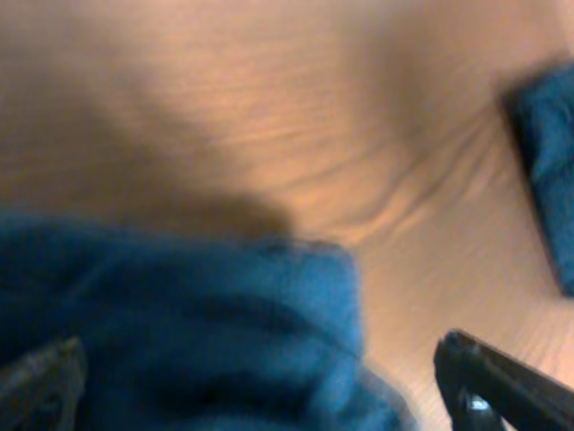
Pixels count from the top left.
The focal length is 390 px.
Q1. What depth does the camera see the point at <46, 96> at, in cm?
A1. Estimated at 15.4 centimeters.

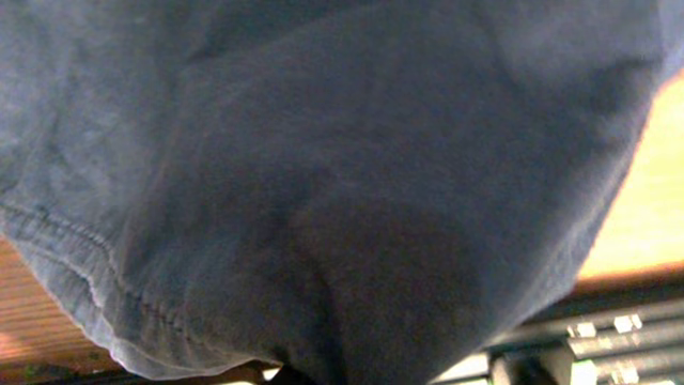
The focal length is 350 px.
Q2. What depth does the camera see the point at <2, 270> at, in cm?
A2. Estimated at 18.4 centimeters.

